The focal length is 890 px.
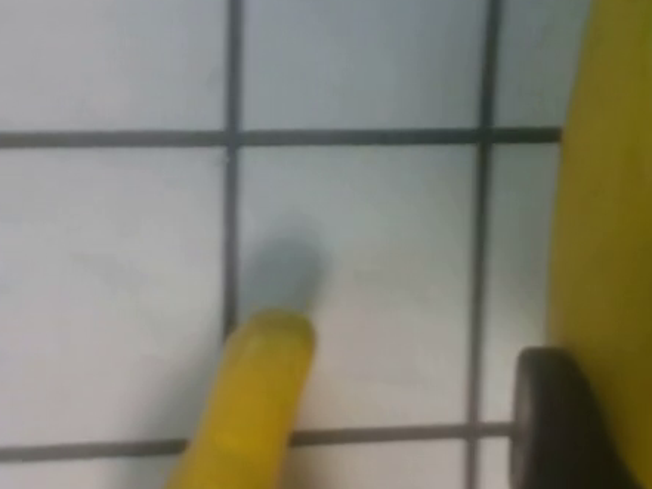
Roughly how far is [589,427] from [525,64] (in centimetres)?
7.8

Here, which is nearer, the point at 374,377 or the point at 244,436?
the point at 244,436

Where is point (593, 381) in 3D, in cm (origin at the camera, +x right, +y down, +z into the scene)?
(3.2, 1.7, 10.6)

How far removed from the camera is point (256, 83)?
0.147m

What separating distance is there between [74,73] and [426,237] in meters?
0.063

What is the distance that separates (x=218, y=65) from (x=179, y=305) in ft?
0.132

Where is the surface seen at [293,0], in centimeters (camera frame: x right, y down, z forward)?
(-0.5, -4.0, 14.6)

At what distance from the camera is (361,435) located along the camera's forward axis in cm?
15.5

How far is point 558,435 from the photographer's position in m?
0.091

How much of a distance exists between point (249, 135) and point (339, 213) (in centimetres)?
2.0

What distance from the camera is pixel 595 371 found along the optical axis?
0.105 meters

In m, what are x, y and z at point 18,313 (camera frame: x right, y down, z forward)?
(-0.051, 0.012, 0.151)

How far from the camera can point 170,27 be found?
14.5 cm

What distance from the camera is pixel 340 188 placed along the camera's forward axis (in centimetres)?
14.9

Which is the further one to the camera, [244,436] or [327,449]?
[327,449]

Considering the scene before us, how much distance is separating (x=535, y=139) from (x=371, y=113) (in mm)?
30

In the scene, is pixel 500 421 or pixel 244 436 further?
pixel 500 421

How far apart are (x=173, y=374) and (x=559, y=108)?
0.265 feet

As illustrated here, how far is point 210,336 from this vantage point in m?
0.152

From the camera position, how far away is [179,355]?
0.499ft

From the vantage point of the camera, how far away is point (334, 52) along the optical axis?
0.147m
